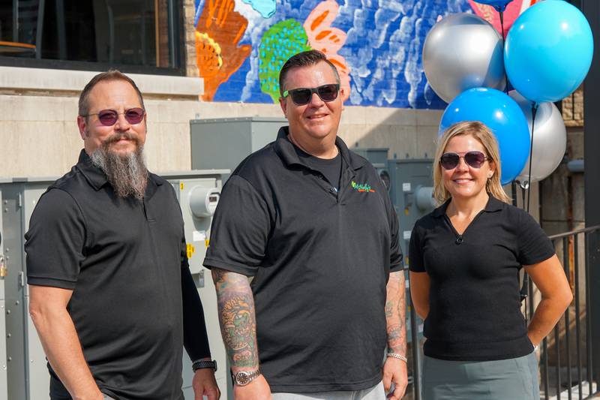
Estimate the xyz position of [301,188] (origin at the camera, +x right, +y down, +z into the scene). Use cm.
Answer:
(1, -4, 265)

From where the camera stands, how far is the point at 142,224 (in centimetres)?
260

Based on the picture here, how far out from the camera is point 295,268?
2586 millimetres

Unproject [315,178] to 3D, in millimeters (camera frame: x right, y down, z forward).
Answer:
(49, -70, 2693)

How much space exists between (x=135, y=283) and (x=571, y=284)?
24.8 feet

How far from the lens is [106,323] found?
251cm

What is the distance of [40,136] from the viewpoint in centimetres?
503

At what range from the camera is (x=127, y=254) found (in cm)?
253

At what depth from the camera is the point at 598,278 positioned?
661 cm

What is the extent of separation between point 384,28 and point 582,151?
2.93 metres

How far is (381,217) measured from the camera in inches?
110

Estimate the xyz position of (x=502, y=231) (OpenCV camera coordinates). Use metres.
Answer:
(0.77, 0.12, 3.18)

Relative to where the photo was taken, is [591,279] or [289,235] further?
[591,279]

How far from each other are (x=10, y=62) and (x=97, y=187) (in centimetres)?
282

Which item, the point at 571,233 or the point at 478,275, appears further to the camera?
the point at 571,233

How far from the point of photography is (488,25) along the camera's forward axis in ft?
18.2

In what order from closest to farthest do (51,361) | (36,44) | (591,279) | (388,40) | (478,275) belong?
(51,361) < (478,275) < (36,44) < (591,279) < (388,40)

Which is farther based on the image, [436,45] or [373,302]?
[436,45]

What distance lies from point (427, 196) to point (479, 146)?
398cm

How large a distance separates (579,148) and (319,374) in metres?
7.43

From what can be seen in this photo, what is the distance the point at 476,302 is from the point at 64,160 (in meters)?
2.99

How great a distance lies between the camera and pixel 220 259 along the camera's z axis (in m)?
2.54

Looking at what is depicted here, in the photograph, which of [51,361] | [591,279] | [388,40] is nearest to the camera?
[51,361]
